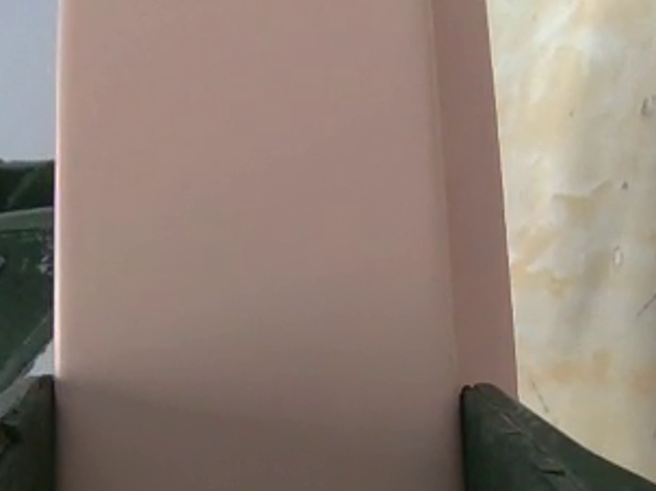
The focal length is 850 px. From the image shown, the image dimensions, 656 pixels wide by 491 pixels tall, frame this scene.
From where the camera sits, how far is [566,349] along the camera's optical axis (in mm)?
277

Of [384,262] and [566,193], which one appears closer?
[384,262]

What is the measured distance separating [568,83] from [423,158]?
0.191 meters

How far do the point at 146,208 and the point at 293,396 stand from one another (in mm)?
38

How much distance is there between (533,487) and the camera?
0.357 ft

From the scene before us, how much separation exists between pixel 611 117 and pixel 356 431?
7.44 inches

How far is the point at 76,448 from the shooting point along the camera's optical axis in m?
0.131

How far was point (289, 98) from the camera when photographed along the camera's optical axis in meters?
0.136

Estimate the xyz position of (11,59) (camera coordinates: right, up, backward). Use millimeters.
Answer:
(-255, 150, -679)

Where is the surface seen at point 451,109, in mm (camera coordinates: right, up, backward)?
(22, 25, -156)

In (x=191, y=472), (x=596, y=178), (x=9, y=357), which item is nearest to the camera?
(x=191, y=472)

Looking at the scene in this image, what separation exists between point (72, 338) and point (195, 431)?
2.5 cm

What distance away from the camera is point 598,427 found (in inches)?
10.12

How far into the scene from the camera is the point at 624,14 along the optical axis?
288 mm

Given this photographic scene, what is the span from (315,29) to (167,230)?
0.040 m

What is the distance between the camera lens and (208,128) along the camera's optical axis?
0.136m

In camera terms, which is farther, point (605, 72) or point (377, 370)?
point (605, 72)

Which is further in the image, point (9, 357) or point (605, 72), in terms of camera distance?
point (605, 72)

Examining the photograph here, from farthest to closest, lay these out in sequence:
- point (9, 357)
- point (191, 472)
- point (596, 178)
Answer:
point (596, 178)
point (9, 357)
point (191, 472)

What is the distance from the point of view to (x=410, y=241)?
13.3cm

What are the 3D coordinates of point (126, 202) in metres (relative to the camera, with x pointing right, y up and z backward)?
(-0.033, 0.007, -0.136)

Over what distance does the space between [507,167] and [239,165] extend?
21.3cm

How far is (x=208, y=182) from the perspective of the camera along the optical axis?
135 mm
